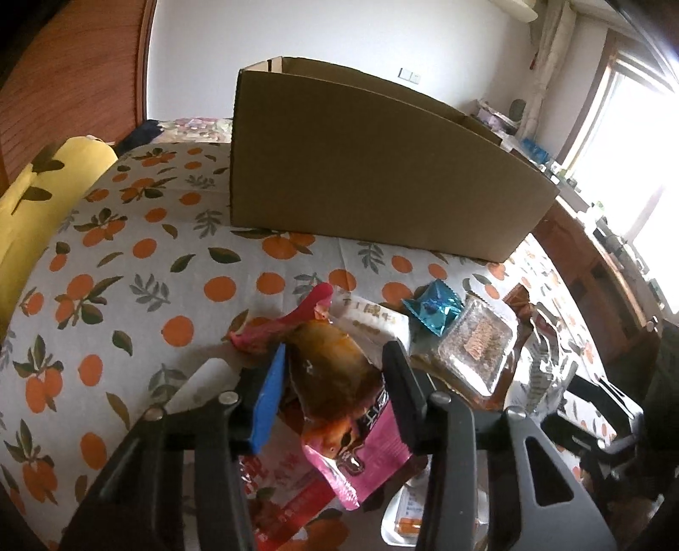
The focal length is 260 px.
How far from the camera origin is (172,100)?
49.49 inches

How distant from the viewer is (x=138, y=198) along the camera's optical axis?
18.5cm

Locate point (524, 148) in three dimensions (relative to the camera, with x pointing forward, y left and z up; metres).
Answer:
(1.349, -1.357, 0.971)

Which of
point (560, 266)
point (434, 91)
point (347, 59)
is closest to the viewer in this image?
point (560, 266)

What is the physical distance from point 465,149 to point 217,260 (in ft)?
0.631

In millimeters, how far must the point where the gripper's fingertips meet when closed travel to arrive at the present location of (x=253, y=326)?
53

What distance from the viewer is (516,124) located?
1.417 meters

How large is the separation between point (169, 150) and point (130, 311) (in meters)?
0.242

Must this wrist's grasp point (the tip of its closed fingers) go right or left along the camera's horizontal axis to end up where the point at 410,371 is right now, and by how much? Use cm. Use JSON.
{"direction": "right", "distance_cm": 2.8}

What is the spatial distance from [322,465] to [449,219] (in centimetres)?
20.5

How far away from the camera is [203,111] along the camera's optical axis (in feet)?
4.617

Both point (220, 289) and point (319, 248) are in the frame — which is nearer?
point (220, 289)

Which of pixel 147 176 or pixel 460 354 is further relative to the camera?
pixel 147 176

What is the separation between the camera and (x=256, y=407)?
0.238ft

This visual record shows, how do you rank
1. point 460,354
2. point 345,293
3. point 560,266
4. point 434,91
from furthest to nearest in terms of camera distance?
point 434,91, point 560,266, point 345,293, point 460,354

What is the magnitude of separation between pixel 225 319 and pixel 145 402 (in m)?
0.070

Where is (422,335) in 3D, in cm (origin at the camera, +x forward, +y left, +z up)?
(16.8, -5.7, -3.7)

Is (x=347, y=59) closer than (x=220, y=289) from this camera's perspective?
No

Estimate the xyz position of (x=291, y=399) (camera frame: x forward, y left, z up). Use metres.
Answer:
(0.123, 0.024, -0.061)

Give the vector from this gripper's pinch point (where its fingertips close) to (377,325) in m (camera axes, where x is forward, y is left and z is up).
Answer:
(0.023, -0.024, 0.008)

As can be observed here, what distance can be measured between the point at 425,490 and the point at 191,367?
0.148 metres

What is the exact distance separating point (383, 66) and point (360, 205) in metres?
1.897

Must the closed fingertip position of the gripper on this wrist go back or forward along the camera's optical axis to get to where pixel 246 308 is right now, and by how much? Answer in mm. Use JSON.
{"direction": "forward", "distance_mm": 23}

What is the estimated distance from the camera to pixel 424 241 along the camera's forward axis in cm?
23.0

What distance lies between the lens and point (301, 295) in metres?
0.171

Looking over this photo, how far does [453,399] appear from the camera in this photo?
74mm

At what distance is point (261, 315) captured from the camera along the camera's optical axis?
15.3 cm
